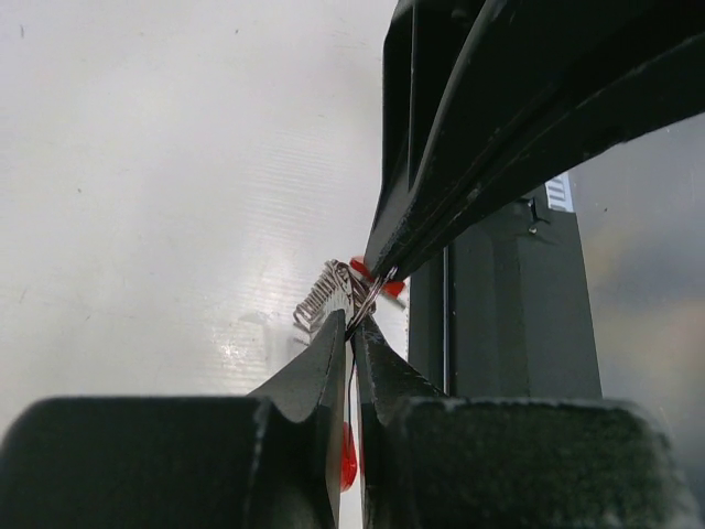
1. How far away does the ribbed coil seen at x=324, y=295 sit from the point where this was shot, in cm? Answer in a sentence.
Seen from the camera, the ribbed coil seen at x=324, y=295 lies at a depth of 17.9 centimetres.
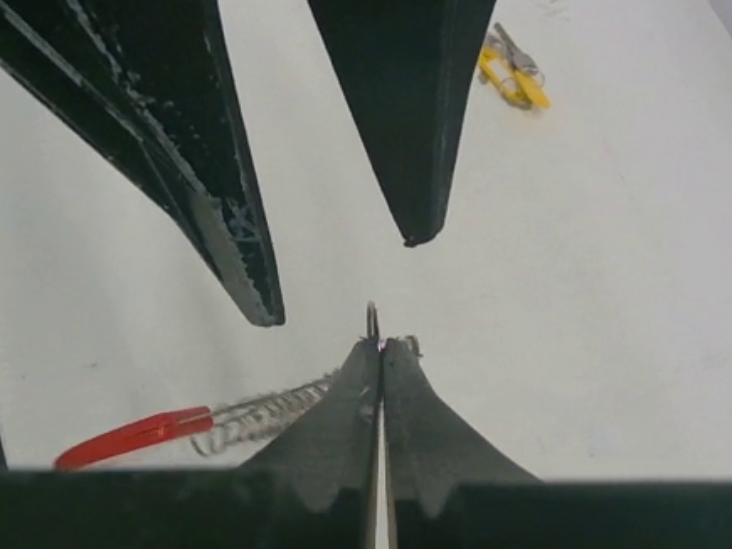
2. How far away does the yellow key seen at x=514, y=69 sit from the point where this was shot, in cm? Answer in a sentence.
Seen from the camera, the yellow key seen at x=514, y=69 lies at a depth of 50.2 centimetres.
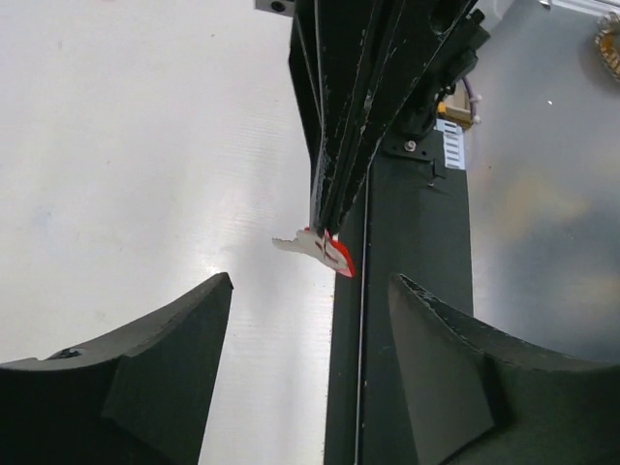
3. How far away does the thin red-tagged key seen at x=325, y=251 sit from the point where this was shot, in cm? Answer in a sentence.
Seen from the camera, the thin red-tagged key seen at x=325, y=251 lies at a depth of 15.9 centimetres.
